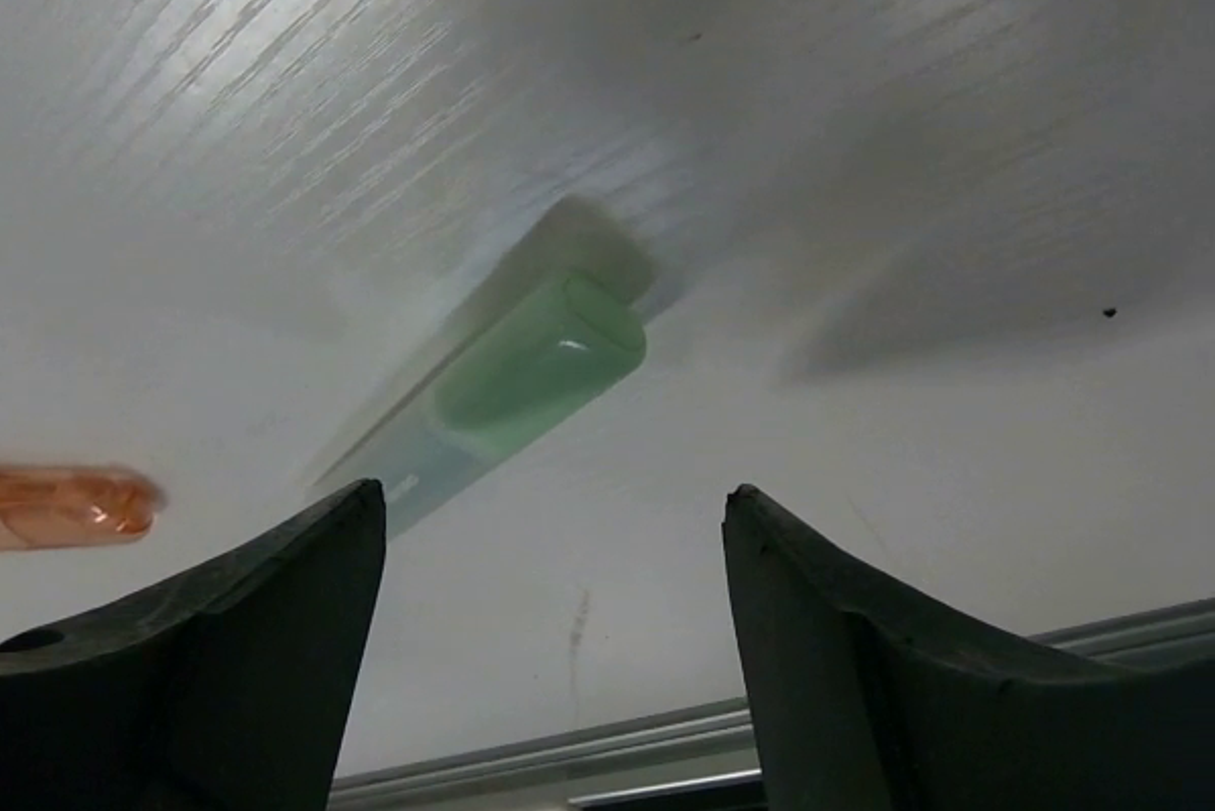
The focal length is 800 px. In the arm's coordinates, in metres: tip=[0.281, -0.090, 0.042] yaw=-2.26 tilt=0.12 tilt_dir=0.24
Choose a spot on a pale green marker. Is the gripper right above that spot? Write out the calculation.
Pale green marker: pixel (571, 342)
Spot straight below the gripper: (562, 435)
Error right in the picture ≈ 0.003 m
Error up in the picture ≈ 0.026 m
Picture right, in the arm's axes = (cos(yaw), sin(yaw)) = (cos(-2.26), sin(-2.26)) = (-0.636, -0.772)
Picture up, in the arm's axes = (-sin(yaw), cos(yaw)) = (0.772, -0.636)
Move = error right × picture right + error up × picture up = 0.003 × (-0.636, -0.772) + 0.026 × (0.772, -0.636) = (0.018, -0.019) m
Goal = tip + move = (0.281, -0.090) + (0.018, -0.019) = (0.299, -0.109) m
Length of the move = √(0.018² + (-0.019)²) = 0.026 m
Lined up (within 0.02 m)? 0.026 ≥ 0.02, so no
